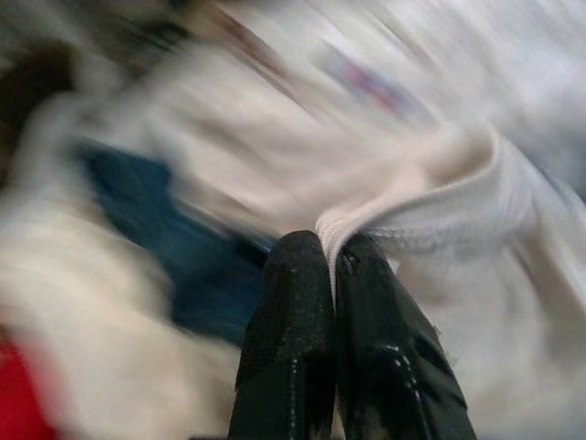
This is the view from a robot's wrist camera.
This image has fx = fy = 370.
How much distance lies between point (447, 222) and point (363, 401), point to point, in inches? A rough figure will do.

2 inches

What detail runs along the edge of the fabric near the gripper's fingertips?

A line of stitching

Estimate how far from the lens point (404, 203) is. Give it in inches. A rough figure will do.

4 inches

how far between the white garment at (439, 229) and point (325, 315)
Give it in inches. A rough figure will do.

2 inches

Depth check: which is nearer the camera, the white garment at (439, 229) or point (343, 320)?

point (343, 320)

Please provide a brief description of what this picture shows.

A black gripper pinches the edge of a white piece of fabric above a blurred pile of mostly white and cream cloth, with some dark blue and red material also visible.

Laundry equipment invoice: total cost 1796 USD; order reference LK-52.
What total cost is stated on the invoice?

The stated total cost is 1796 USD.

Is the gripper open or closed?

The gripper is closed on a piece of fabric.

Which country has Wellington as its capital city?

New Zealand

